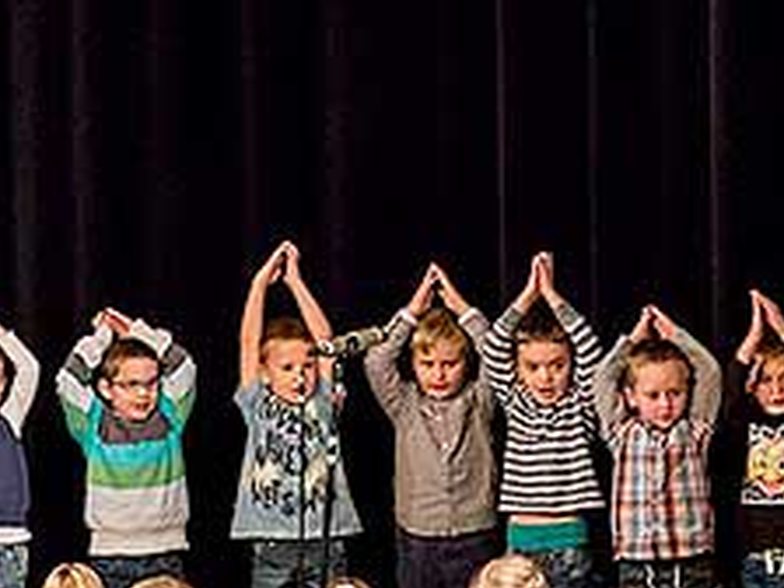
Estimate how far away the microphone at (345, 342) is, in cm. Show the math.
Edge pixels: (316, 353), (384, 334)
Real size across the line of sight: about 11.0 cm
Size in the image = sqrt((384 - 316)^2 + (353 - 334)^2) = 71 px
Focal length: about 4130 px
Depth = focal length * real size / size in the image = 4130 * 11.0 / 71 = 639.9 cm
